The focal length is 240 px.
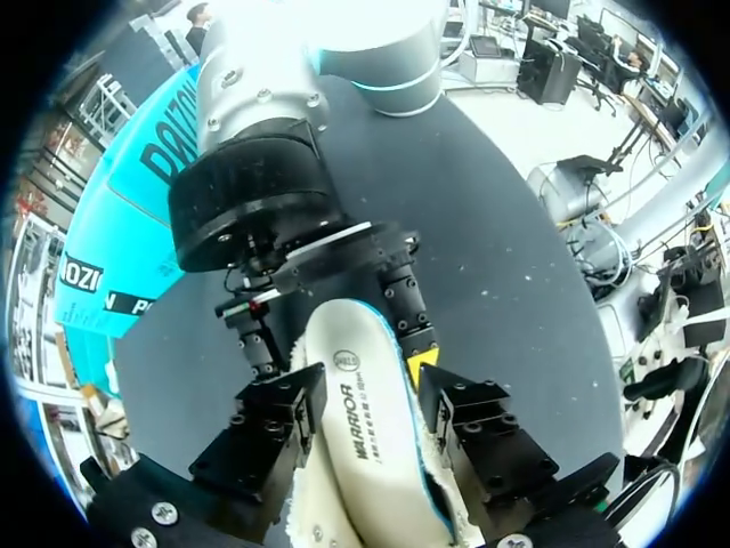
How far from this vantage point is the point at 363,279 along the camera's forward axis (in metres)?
0.192

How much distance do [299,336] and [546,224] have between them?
0.250m

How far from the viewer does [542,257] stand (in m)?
0.178

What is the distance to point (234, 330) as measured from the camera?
19.5 centimetres

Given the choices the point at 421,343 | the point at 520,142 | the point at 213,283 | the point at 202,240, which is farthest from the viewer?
the point at 520,142

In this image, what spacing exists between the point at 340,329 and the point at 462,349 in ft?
0.308

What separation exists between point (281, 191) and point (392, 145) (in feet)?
0.687

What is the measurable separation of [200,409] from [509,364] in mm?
295

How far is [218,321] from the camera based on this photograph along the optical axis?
0.657 feet

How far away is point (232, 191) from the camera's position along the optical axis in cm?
6.2

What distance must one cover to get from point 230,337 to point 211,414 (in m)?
0.089

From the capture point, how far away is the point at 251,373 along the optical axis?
0.182m

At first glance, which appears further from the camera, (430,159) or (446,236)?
(430,159)

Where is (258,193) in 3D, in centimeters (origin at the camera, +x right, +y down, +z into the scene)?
(-3.4, -2.6, 6.4)

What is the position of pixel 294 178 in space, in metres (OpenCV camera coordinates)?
(-0.025, -0.034, 0.071)

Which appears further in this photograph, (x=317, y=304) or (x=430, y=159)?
(x=430, y=159)

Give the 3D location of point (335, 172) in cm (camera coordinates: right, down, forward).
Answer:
(-3.7, -11.1, 22.9)

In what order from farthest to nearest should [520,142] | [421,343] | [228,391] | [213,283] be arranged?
[520,142], [213,283], [228,391], [421,343]

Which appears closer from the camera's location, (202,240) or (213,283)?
(202,240)

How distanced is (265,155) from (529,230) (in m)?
0.218

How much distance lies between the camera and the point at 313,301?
7.59 inches

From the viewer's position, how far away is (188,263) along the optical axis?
0.071 meters

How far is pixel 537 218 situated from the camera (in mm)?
189
